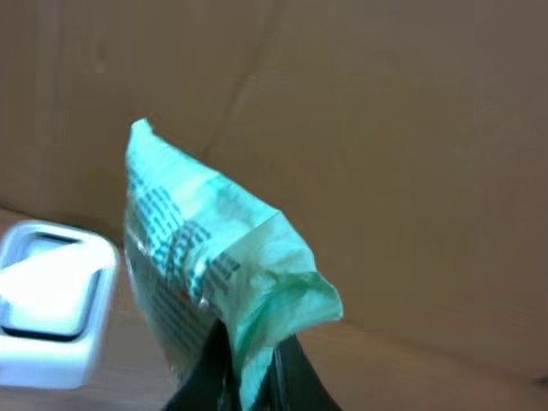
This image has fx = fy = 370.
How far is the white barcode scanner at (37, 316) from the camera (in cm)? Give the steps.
Real span ≈ 14.2 cm
Endpoints: (22, 386), (57, 225)
Span in the image = √((57 - 22)² + (386 - 225)²) = 165 px
Distance = focal length · real span / span in the image = 370 · 14.2 / 165 = 31.8 cm
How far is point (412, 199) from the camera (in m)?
0.343
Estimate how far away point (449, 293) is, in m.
0.455
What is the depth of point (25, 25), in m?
0.256
